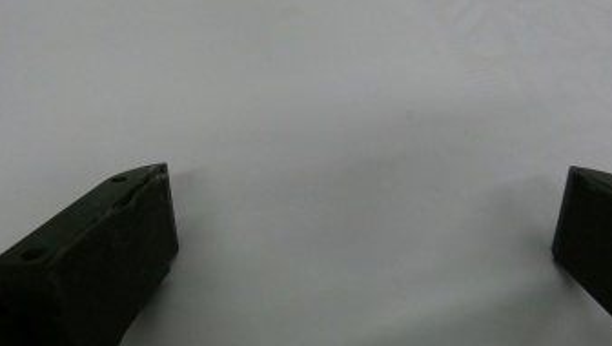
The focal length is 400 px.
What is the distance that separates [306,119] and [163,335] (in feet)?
0.22

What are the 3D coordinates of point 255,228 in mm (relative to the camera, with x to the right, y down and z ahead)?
(-13, 14, 104)

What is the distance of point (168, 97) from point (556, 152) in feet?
0.38

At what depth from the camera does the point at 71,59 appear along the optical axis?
0.13 m

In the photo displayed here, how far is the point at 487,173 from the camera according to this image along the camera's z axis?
0.11m

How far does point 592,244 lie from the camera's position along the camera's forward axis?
2.74 inches

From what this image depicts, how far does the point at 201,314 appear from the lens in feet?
0.31

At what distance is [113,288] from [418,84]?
9.7 centimetres

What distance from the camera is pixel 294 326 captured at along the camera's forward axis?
0.306 ft

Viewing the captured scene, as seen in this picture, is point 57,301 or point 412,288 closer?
point 57,301

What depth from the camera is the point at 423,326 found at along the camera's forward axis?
0.301 feet

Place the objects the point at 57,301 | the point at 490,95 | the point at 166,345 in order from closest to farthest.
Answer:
the point at 57,301 < the point at 166,345 < the point at 490,95

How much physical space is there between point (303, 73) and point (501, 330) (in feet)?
0.29

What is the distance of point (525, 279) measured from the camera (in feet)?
0.31

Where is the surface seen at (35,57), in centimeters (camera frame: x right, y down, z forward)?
(-8.9, -3.8, 13.1)

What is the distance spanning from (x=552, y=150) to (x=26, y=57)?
0.17 metres

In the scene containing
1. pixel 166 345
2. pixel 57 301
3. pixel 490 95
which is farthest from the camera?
pixel 490 95

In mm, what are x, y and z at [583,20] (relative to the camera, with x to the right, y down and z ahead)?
(96, -52, 128)

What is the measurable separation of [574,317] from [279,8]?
0.412ft

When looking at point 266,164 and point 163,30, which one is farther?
point 163,30

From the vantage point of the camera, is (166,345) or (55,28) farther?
(55,28)

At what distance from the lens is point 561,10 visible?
0.13m

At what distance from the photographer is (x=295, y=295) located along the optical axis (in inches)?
3.79
